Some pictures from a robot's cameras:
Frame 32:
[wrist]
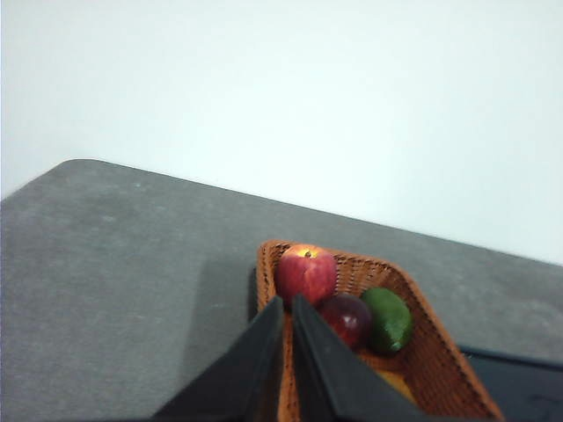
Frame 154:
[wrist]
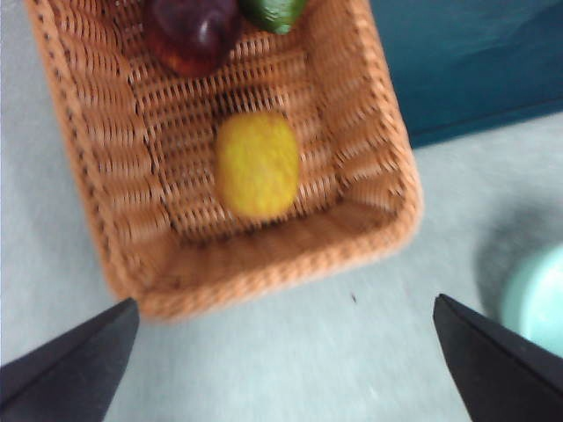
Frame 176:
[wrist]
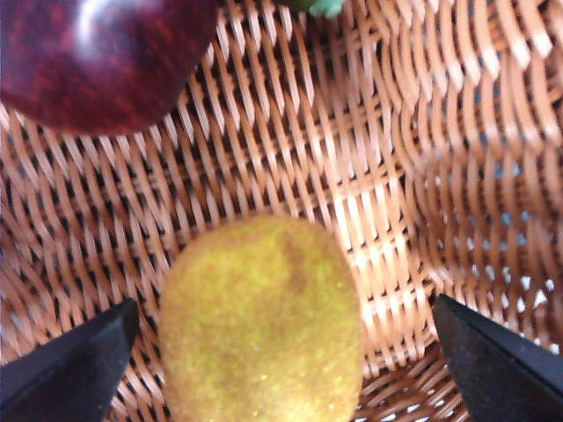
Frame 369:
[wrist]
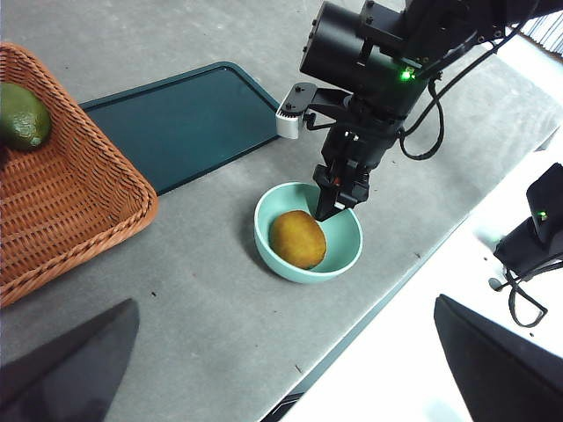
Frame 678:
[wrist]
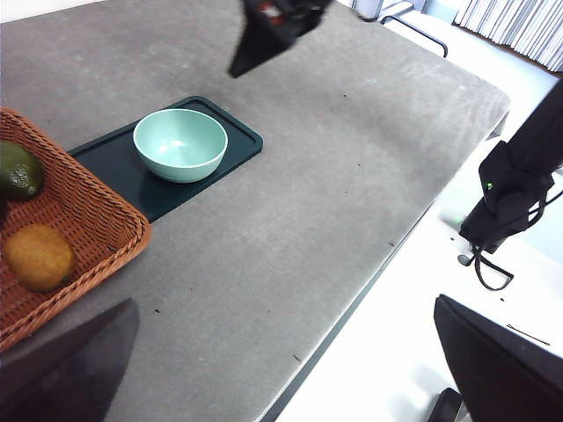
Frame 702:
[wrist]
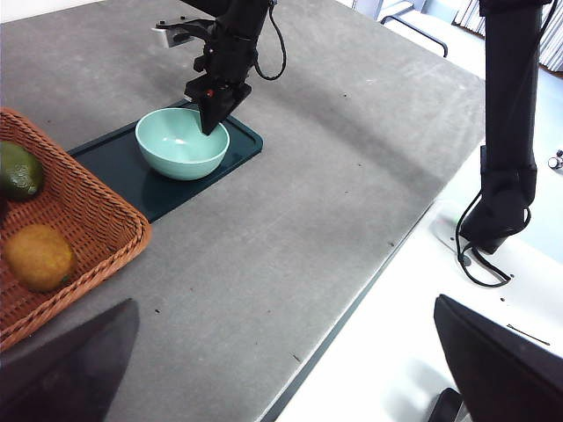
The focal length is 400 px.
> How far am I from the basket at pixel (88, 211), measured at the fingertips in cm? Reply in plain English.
It measures 40.9cm.
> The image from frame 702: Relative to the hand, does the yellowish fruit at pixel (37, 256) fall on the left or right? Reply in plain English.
Looks like left.
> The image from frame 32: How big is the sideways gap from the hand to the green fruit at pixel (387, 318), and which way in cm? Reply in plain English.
10.2cm right, approximately.
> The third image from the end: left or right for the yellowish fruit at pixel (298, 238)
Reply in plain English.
It's right for the yellowish fruit at pixel (298, 238).
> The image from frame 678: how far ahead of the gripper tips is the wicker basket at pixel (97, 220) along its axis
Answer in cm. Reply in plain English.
31.9cm from the fingertips.
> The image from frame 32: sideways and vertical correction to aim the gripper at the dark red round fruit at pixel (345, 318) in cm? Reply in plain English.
You'd go 5.3cm right and 15.8cm down.
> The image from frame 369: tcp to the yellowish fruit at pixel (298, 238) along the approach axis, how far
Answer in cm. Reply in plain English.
27.9cm or so.
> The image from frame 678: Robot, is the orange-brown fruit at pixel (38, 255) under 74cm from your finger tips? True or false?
True
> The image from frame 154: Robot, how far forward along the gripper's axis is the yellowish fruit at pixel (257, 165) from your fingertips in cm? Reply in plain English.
About 13.6cm along the axis.
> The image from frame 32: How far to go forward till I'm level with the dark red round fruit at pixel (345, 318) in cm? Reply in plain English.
Close to 21.6cm.
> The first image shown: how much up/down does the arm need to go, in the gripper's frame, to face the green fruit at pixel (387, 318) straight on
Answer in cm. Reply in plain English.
Estimate: 17.8cm down.
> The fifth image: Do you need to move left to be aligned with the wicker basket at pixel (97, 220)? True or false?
True
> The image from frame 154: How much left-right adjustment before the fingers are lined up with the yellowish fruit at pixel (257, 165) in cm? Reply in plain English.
It comes to 2.0cm left.
